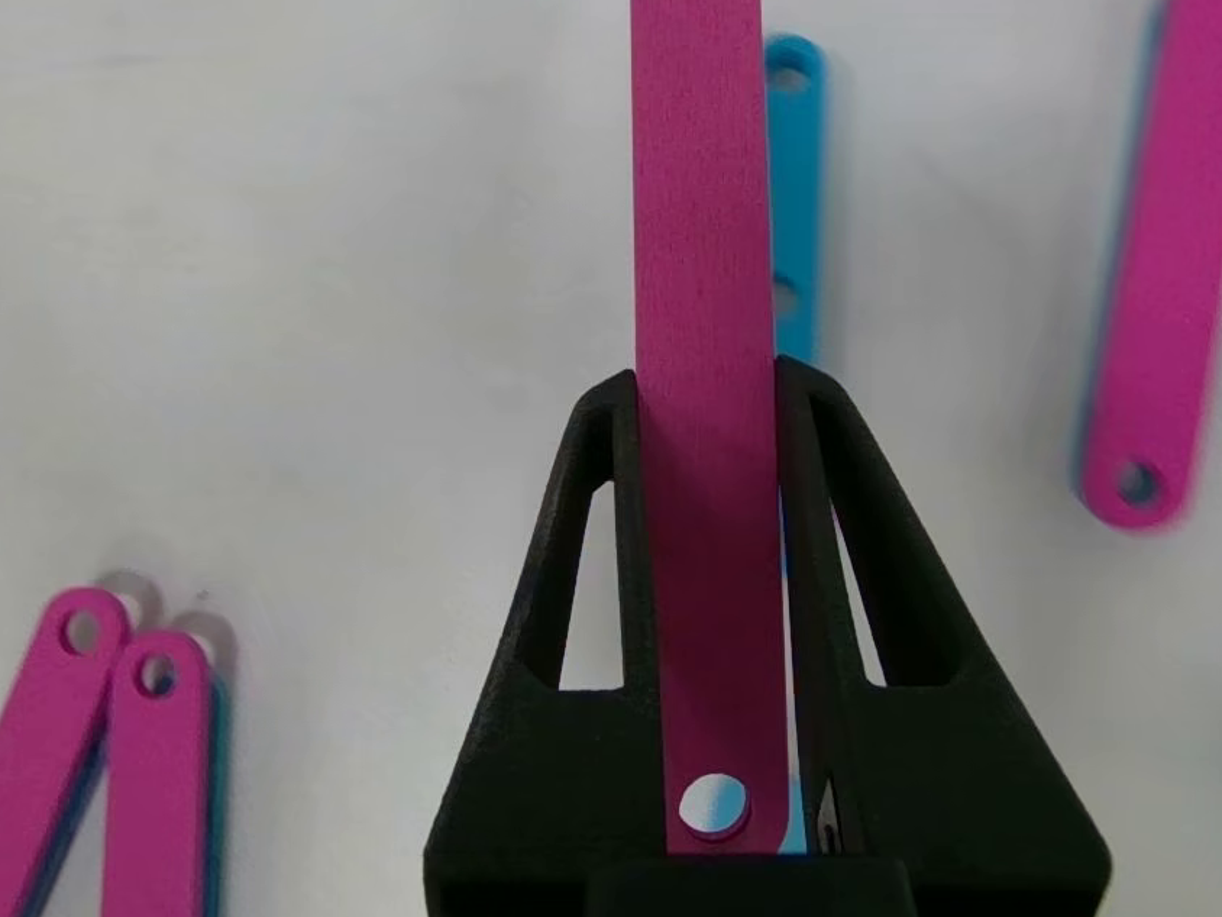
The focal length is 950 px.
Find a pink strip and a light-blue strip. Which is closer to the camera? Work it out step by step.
Pink strip: at (698, 194), depth ≈ 12.8 cm
Light-blue strip: at (795, 167), depth ≈ 20.0 cm
Comparison: 12.8 < 20.0
Closer to the camera: pink strip
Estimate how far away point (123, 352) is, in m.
0.22
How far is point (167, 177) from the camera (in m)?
0.23
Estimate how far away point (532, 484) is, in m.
0.20
